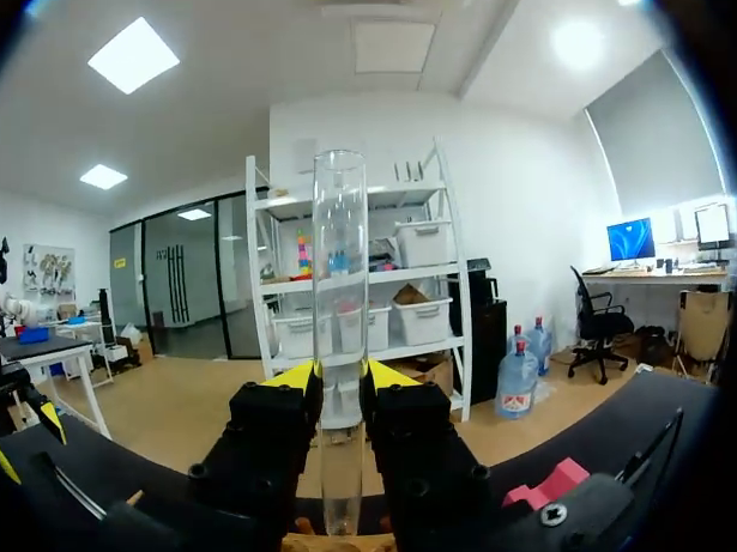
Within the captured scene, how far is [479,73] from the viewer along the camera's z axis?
4.446ft

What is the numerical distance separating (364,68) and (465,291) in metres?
1.75

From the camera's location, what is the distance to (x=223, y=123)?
6.217 feet

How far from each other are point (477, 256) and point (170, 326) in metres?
4.07

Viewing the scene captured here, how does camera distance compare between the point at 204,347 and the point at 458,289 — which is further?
the point at 204,347

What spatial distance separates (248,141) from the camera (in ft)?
7.78

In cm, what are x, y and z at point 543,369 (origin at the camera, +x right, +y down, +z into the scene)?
(143.0, 75.6, 158.9)

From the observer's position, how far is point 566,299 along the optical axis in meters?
1.88

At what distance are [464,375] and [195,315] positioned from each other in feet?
11.25

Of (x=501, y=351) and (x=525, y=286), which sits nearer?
(x=501, y=351)

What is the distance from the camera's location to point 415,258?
4.305 ft

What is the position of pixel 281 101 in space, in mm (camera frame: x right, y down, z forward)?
(-746, -1559, 1758)

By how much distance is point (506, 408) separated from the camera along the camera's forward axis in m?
1.25

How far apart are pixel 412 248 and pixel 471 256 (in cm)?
80.4

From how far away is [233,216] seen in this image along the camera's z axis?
299.9 centimetres

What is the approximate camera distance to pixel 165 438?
3.456 feet

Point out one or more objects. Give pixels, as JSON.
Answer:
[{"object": "clear glass test tube", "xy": [338, 291]}, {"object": "wooden rack", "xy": [338, 547]}]

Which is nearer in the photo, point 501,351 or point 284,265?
point 501,351
